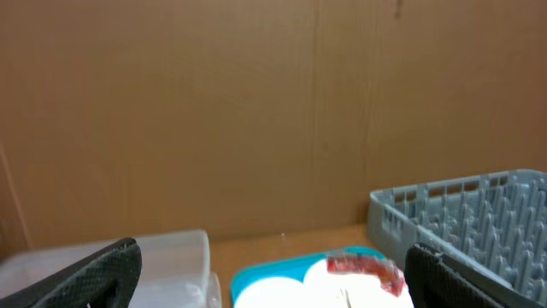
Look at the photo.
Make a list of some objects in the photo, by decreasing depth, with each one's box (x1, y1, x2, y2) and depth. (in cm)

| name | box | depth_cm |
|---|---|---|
| gray plastic basket | [368, 169, 547, 305] | 65.9 |
| blue tray | [231, 246, 385, 304] | 54.7 |
| clear plastic bin | [0, 230, 221, 308] | 50.4 |
| white plate | [303, 259, 414, 308] | 48.2 |
| red translucent packet | [327, 253, 405, 297] | 47.4 |

